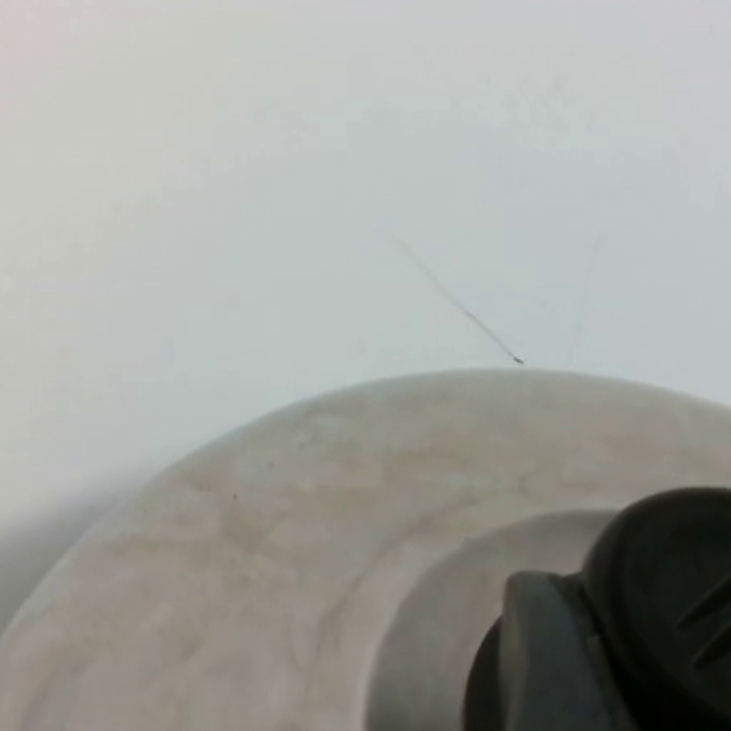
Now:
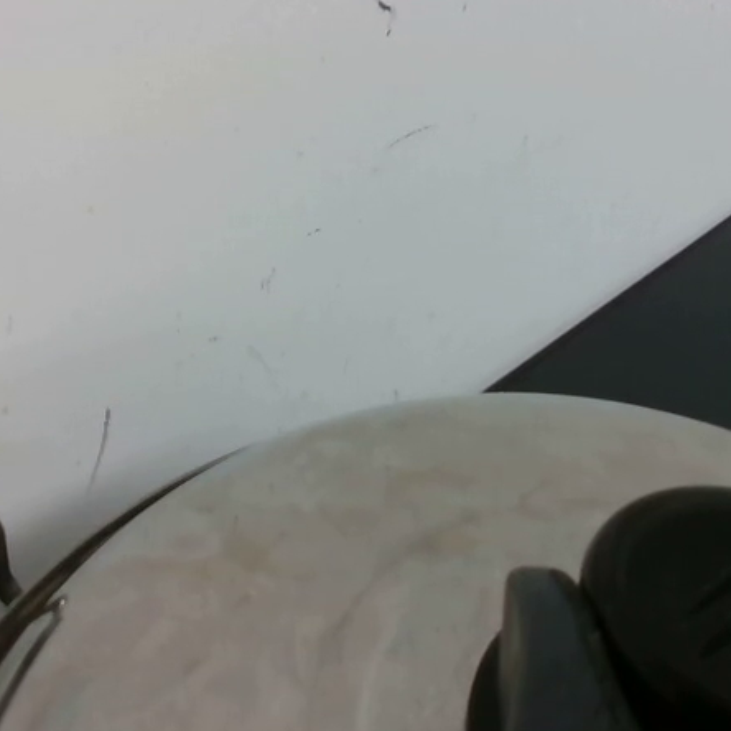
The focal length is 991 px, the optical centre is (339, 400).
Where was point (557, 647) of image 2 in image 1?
on the gripper
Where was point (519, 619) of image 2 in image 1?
on the gripper
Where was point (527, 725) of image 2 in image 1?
on the gripper
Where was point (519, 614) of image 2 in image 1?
on the gripper
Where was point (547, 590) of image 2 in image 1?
on the gripper
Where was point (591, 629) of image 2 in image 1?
on the gripper
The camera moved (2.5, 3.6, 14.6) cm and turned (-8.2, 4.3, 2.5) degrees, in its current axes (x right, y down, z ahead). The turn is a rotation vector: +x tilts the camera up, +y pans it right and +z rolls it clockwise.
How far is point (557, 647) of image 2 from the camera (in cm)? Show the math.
Match in image 1: it moves with the camera, so can't triangulate
Depth by eye ≈ 9.1 cm
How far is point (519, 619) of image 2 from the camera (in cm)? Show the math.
Match in image 1: it moves with the camera, so can't triangulate
Depth by eye ≈ 9.9 cm
